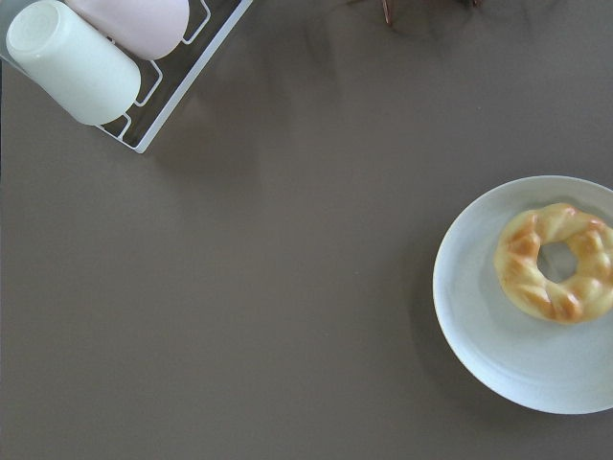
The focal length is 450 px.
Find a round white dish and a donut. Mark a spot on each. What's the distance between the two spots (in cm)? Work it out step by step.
Round white dish: at (548, 366), depth ≈ 37.6 cm
Donut: at (579, 299), depth ≈ 36.3 cm
Gap in the image plane ≈ 6.2 cm
Depth gap = 37.6 - 36.3 = 1.3 cm
Distance = √(gap in the image plane² + depth gap²) = √(6.2² + 1.3²) = 6.3 cm
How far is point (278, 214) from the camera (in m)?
0.444
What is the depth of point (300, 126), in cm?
45.9
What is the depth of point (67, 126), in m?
0.499
